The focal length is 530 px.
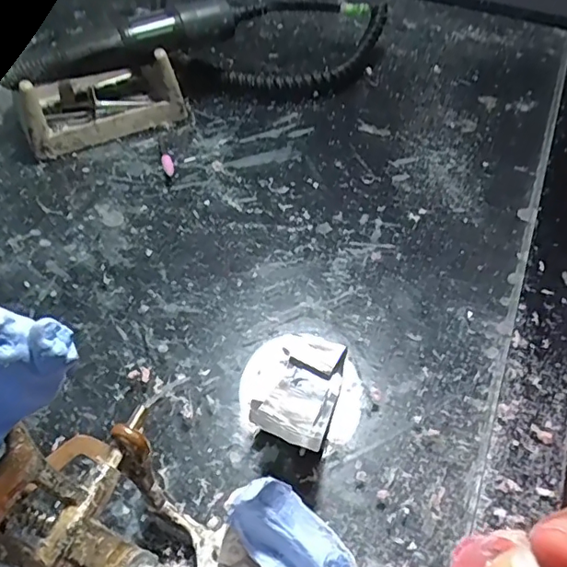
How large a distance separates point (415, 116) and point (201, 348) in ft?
0.755

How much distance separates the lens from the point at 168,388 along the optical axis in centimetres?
22.9

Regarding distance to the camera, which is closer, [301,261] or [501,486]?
[501,486]

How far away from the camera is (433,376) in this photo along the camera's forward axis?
0.773 ft

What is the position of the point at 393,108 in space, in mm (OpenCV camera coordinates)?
(77, -123, 369)

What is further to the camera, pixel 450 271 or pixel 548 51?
pixel 548 51

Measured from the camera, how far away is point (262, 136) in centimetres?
34.7

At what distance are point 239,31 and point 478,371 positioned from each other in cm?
34.5

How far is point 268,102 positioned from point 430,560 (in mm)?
296

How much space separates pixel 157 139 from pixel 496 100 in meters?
0.240

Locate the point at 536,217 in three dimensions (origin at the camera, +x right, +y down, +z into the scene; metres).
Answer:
(0.145, -0.038, 0.303)

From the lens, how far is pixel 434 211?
1.002 ft

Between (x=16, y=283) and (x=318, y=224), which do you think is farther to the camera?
(x=318, y=224)

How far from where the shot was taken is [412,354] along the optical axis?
0.242m

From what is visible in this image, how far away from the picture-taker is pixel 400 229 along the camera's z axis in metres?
0.294

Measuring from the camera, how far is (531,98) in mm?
377

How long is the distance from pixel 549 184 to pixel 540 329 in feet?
0.381

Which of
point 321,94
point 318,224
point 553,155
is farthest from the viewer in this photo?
point 321,94

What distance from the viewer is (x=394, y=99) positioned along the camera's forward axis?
37.7 centimetres

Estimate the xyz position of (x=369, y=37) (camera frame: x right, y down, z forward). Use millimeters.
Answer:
(64, -183, 391)

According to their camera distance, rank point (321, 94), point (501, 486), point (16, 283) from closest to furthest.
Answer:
point (501, 486) → point (16, 283) → point (321, 94)

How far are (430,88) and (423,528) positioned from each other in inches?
12.23

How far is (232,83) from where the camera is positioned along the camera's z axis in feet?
1.215
